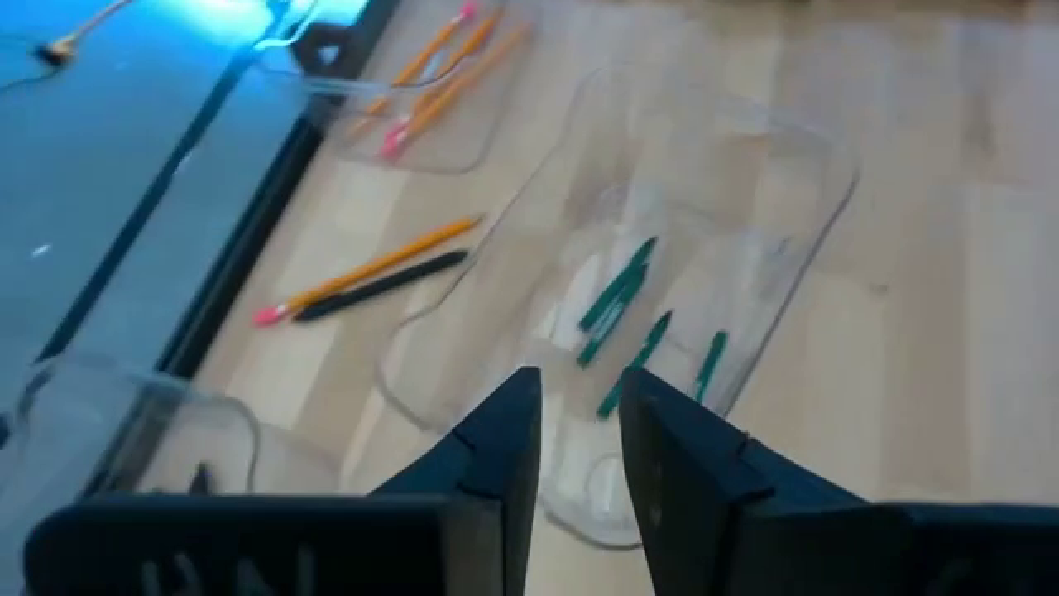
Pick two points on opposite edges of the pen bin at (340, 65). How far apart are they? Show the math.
Real size ≈ 21.6 cm
Edge pixels: (285, 86), (510, 86)
Apparent size = 510 - 285 = 225 px
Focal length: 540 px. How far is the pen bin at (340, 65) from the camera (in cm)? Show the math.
Depth = focal length · real size / apparent size = 540 · 21.6 / 225 = 51.8 cm
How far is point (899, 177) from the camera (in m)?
0.396
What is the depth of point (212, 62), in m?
0.626
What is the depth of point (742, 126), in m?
0.437
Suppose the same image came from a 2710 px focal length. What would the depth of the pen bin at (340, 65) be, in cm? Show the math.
Depth = focal length · real size / apparent size = 2710 · 21.6 / 225 = 260.2 cm
